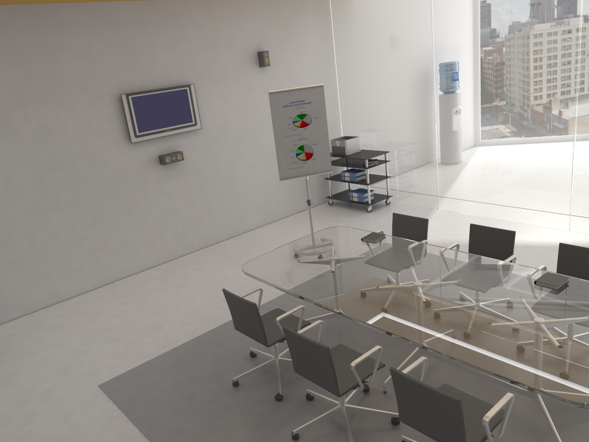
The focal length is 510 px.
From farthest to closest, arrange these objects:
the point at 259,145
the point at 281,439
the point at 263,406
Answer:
the point at 259,145, the point at 263,406, the point at 281,439

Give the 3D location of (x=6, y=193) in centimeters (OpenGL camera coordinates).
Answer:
(-311, 30, -552)

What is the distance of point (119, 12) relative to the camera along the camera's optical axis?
5.99m

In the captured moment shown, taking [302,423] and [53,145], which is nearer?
[302,423]

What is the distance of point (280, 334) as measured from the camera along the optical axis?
12.9 ft

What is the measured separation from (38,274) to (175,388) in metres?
2.72

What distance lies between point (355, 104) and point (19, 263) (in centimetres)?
537

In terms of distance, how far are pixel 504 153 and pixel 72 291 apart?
5.69 metres

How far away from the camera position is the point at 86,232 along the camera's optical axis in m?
6.14

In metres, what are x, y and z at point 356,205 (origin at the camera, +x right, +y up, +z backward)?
(1.02, 0.26, -8.38)

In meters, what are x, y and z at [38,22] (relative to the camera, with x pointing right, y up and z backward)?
(-2.74, 2.12, -5.45)

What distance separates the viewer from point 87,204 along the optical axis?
6.10 meters

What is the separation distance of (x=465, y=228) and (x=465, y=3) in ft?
9.41

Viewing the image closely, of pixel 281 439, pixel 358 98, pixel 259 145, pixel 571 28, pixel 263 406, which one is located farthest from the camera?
pixel 358 98

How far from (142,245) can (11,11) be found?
2997 mm

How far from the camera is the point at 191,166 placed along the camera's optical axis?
693 cm

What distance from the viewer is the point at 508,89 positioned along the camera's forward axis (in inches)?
249

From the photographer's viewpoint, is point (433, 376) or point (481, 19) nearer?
point (433, 376)

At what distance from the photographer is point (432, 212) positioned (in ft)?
24.9

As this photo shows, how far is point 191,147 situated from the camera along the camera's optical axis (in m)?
6.89

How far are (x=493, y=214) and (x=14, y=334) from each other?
6050 mm

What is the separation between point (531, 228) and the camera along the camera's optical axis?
653 cm

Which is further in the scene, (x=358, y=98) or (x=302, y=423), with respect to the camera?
(x=358, y=98)
